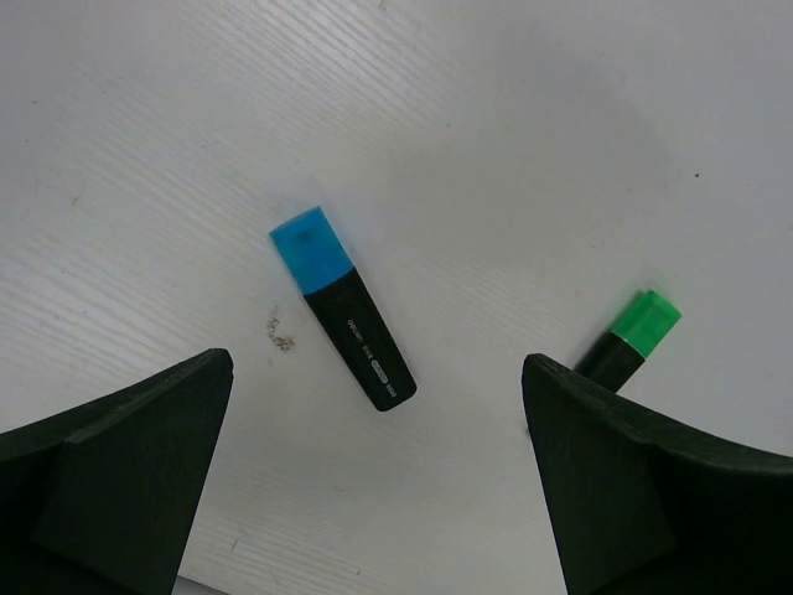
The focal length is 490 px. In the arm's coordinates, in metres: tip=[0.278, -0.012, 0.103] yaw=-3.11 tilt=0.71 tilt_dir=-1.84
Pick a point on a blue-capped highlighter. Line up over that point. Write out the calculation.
Blue-capped highlighter: at (341, 304)
Spot straight below the gripper: (339, 308)
Error right in the picture ≈ 0.001 m
Error up in the picture ≈ 0.002 m
Picture right, in the arm's axes = (cos(yaw), sin(yaw)) = (cos(-3.11), sin(-3.11)) = (-1.000, -0.032)
Picture up, in the arm's axes = (-sin(yaw), cos(yaw)) = (0.032, -1.000)
Move = error right · picture right + error up · picture up = 0.001 · (-1.000, -0.032) + 0.002 · (0.032, -1.000) = (-0.001, -0.002) m
New position = tip + move = (0.278, -0.012) + (-0.001, -0.002) = (0.277, -0.014) m
Length of the move = √((-0.001)² + (-0.002)²) = 0.002 m
Lined up already (within 0.02 m)? 0.002 < 0.02, so yes
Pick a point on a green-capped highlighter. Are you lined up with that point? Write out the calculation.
Green-capped highlighter: at (632, 332)
Spot straight below the gripper: (339, 308)
Error right in the picture ≈ 0.158 m
Error up in the picture ≈ -0.021 m
Picture right, in the arm's axes = (cos(yaw), sin(yaw)) = (cos(-3.11), sin(-3.11)) = (-1.000, -0.032)
Picture up, in the arm's axes = (-sin(yaw), cos(yaw)) = (0.032, -1.000)
Move = error right · picture right + error up · picture up = 0.158 · (-1.000, -0.032) + (-0.021) · (0.032, -1.000) = (-0.159, 0.016) m
New position = tip + move = (0.278, -0.012) + (-0.159, 0.016) = (0.119, 0.004) m
Length of the move = √((-0.159)² + 0.016²) = 0.160 m
Lined up (within 0.02 m)? 0.160 ≥ 0.02, so no
